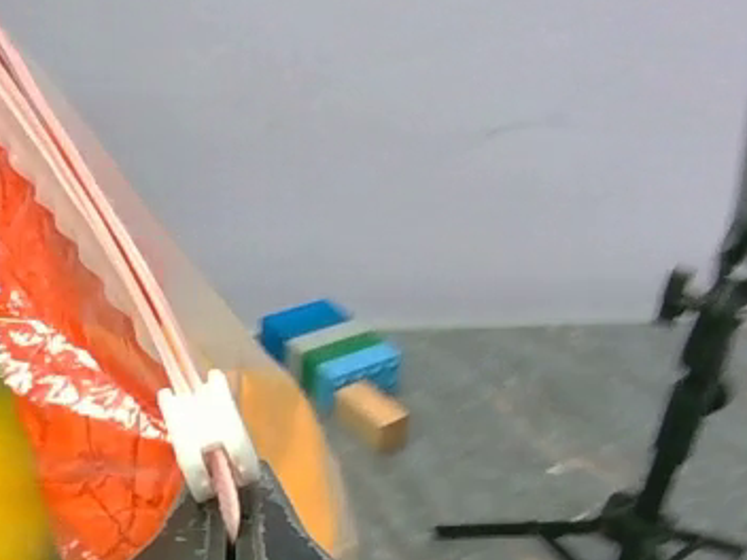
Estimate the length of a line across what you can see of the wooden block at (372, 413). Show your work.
True span ≈ 5.6 cm
Endpoints: (344, 389), (405, 442)
Apparent span = √((405 − 344)² + (442 − 389)²) = 81 px
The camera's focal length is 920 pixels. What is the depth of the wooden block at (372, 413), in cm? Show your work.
Depth = focal length × true span / apparent span = 920 × 5.6 / 81 = 63.6 cm
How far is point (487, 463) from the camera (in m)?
0.626
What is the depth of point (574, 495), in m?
0.601
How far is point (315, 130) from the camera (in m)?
0.743
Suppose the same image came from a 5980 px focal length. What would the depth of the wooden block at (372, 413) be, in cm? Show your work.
Depth = focal length × true span / apparent span = 5980 × 5.6 / 81 = 413.4 cm
